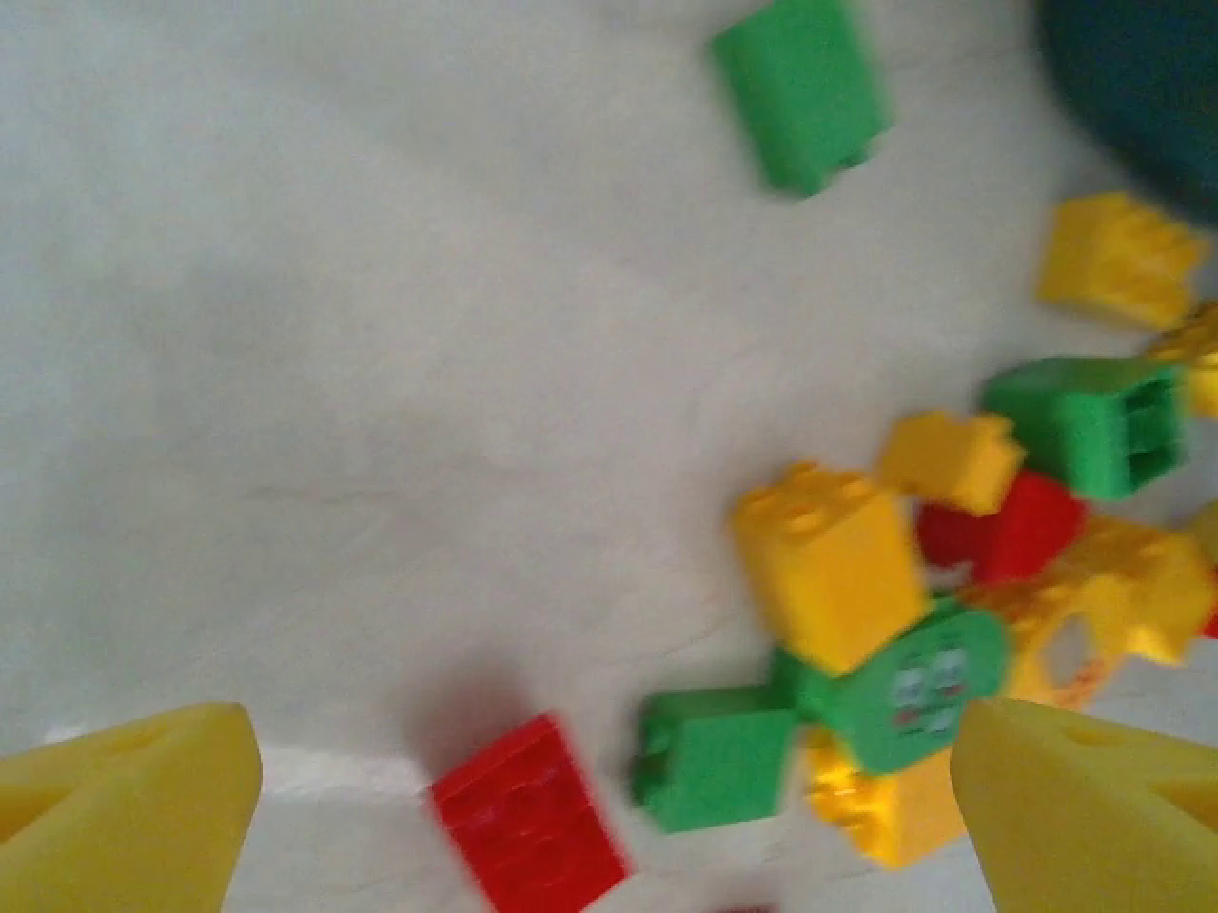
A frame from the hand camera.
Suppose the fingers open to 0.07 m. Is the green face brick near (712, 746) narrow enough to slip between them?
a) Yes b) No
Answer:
a
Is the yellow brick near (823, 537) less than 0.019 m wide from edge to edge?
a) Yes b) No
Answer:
b
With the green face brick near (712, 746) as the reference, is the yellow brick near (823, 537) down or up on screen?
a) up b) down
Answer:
a
